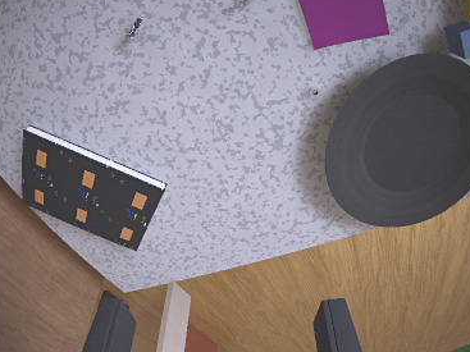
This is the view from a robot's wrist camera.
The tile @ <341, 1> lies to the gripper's right.
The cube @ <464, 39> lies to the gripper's right.
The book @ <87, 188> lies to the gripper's left.
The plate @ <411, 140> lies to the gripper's right.
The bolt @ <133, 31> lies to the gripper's left.
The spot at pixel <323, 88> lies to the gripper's right.
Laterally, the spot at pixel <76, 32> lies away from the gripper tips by fifteen centimetres left.
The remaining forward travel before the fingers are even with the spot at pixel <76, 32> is twenty-two centimetres.
